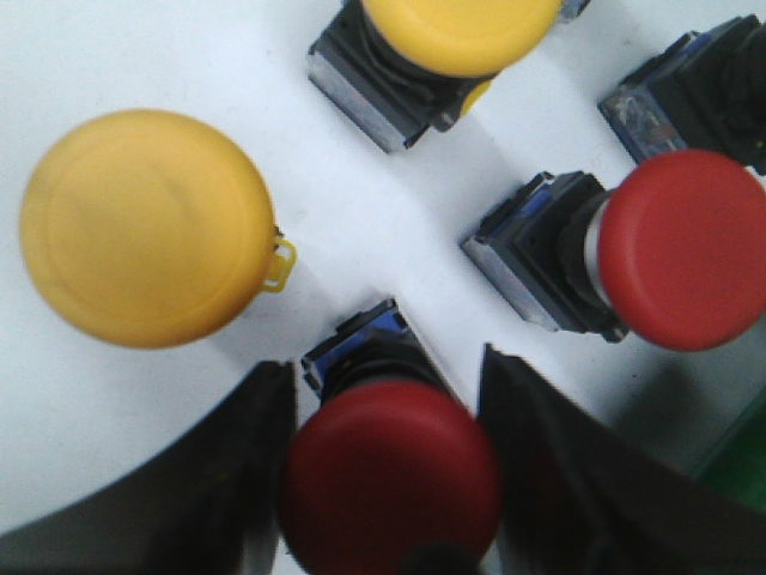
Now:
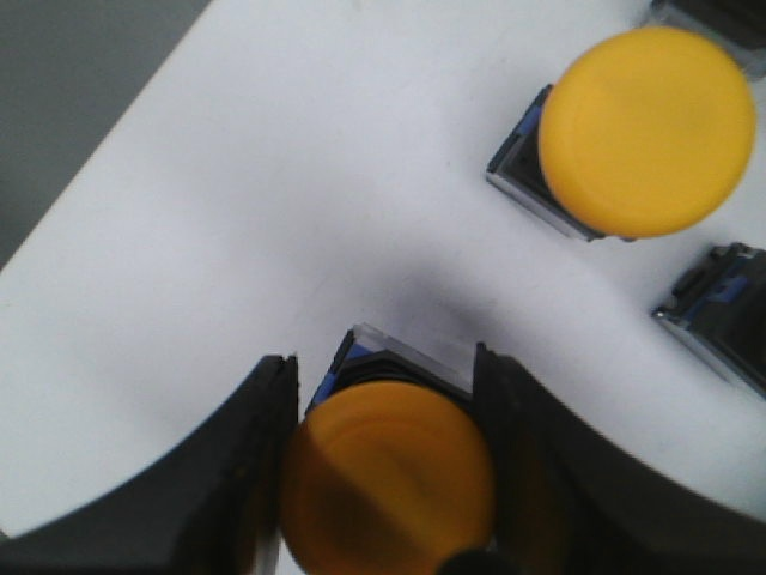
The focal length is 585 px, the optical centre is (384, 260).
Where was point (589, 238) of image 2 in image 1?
[409, 141]
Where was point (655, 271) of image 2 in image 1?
[466, 202]
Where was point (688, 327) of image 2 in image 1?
[493, 243]
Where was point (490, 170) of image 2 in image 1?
[311, 52]
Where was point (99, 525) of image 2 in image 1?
on the gripper
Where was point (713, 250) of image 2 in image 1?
[520, 188]
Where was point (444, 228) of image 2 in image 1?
[256, 124]
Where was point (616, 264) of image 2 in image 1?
[431, 190]
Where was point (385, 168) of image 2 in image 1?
[195, 44]
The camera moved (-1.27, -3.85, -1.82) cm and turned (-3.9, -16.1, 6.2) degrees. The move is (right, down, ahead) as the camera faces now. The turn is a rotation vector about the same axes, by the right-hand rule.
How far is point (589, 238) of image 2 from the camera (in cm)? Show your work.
Match in image 1: (409, 141)
Lens distortion: small
With the camera's turn undone = (409, 141) rotated by (3.9, 16.1, -6.2) degrees = (565, 80)
Disparity in y = 80 - 238 = -158 px
Pixels from centre = 80 - 260 = -180 px
Depth = (focal length * move down - pixels from centre * move ahead) / disparity = (585 * (-3.85) - (-180) * (-1.82)) / (-158) = (-2252.25 - 327.6) / (-158) = -2579.85 / (-158) = 16.3 cm
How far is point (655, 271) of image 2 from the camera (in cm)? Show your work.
Match in image 1: (466, 202)
Lens distortion: small
With the camera's turn undone = (466, 202) rotated by (3.9, 16.1, -6.2) degrees = (637, 136)
Disparity in y = 136 - 271 = -135 px
Pixels from centre = 136 - 260 = -124 px
Depth = (focal length * move down - pixels from centre * move ahead) / disparity = (585 * (-3.85) - (-124) * (-1.82)) / (-135) = (-2252.25 - 225.68) / (-135) = -2477.93 / (-135) = 18.4 cm
